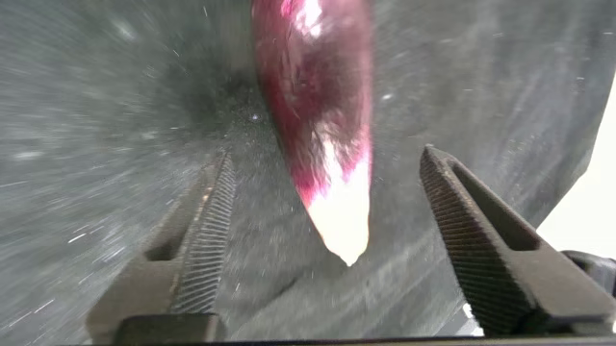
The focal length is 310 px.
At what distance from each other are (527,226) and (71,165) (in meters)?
0.141

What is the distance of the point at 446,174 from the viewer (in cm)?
9.9

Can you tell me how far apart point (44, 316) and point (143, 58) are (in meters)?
0.105

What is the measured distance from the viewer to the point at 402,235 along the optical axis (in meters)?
0.247

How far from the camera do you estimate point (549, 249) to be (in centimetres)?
7.2

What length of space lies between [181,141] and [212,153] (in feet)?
0.046

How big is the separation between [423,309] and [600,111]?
15.56 inches

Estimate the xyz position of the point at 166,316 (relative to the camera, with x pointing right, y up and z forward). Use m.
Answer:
(-0.028, -0.029, 0.063)

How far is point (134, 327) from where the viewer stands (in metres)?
0.060

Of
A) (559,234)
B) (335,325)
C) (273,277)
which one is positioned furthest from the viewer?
(559,234)

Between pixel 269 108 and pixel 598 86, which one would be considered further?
pixel 598 86

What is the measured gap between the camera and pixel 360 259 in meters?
0.223

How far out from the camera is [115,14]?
0.330 ft

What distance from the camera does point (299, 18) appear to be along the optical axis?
10.4 centimetres

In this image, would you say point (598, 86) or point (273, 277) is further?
point (598, 86)

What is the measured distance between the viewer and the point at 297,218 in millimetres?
177

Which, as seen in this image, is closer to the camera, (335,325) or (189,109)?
(189,109)

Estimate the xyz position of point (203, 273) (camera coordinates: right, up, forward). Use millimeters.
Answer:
(-26, -27, 83)

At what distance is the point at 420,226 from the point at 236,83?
196 millimetres

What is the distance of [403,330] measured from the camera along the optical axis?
0.992 ft

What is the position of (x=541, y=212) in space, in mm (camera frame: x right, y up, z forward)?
(335, -58, 431)

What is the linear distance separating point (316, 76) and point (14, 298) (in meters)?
0.135

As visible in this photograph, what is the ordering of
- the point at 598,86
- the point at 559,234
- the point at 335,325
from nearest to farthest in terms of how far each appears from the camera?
the point at 335,325, the point at 598,86, the point at 559,234
